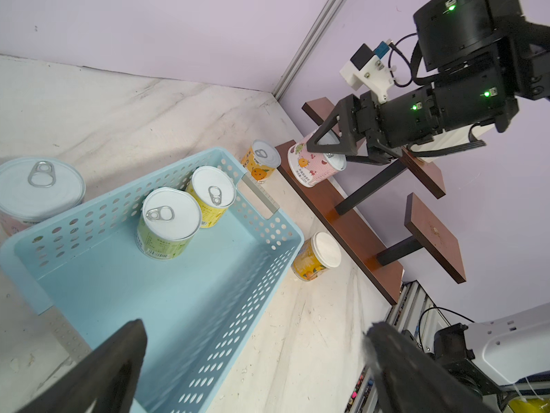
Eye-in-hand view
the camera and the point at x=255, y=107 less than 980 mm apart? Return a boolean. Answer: true
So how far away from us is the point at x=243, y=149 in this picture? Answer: About 568 mm from the camera.
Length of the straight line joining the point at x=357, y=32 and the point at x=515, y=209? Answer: Somewhere around 566 mm.
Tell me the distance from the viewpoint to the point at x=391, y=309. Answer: 590 mm or so.
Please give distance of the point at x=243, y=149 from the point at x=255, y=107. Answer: That's roughly 222 mm.
